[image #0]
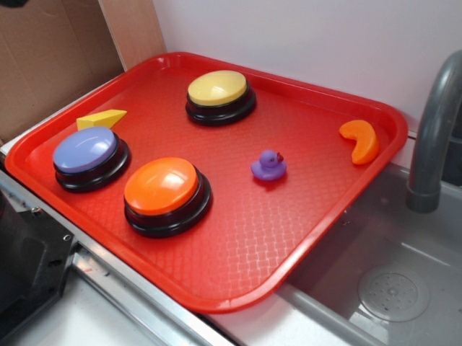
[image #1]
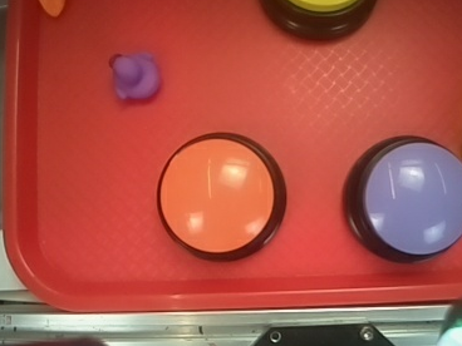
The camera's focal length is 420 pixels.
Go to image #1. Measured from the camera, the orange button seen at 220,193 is 25.1 centimetres away.
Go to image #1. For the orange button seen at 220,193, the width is 7.8 centimetres.
